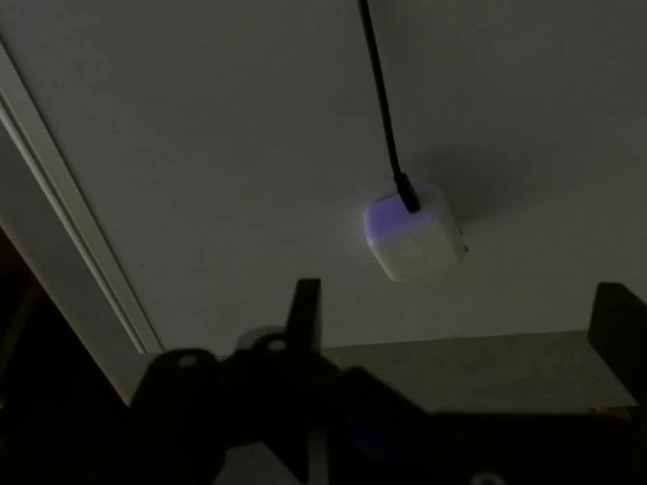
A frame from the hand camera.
How broad is the white plug? [inches] Use a full sentence. Width-wise, the white plug comes in at 1.8 inches.
From this vantage point, how far off is the white plug? [inches] Use a full sentence. The estimated depth of the white plug from the camera is 10.4 inches.
